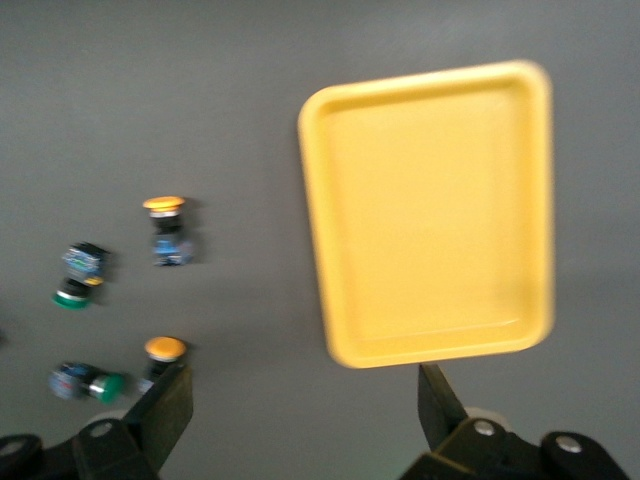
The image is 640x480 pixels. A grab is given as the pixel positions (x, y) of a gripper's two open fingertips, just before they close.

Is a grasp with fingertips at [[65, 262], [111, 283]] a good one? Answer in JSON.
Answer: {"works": true}

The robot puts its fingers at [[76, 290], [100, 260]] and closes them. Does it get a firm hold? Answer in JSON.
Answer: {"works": false, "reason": "too_narrow"}

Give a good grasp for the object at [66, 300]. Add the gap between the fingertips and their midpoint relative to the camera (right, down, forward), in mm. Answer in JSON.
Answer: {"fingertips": [[59, 269], [113, 289]], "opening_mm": 72, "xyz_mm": [-300, 49, 488]}

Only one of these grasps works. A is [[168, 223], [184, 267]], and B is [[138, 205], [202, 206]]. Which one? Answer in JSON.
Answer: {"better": "B", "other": "finger_hits_object"}

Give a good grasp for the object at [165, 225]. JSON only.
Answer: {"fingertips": [[155, 229], [193, 229]]}

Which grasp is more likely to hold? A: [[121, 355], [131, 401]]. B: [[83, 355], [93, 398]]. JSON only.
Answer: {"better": "B", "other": "slips"}

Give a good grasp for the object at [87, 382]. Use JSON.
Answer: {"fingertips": [[78, 351], [81, 401]]}

